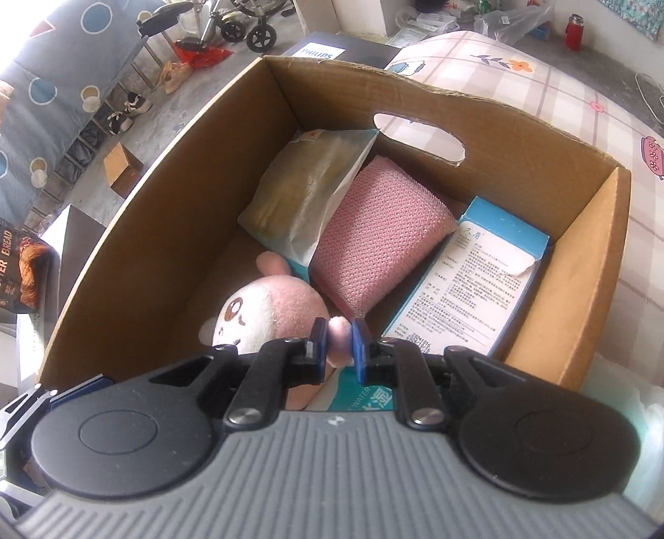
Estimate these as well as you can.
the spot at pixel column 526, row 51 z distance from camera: 96.3 centimeters
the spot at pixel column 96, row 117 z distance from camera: 145.4 centimeters
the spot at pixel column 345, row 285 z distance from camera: 22.4 centimeters
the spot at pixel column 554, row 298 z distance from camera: 15.7 centimeters
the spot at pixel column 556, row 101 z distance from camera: 29.0 centimeters
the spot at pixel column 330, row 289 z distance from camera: 23.3 centimeters
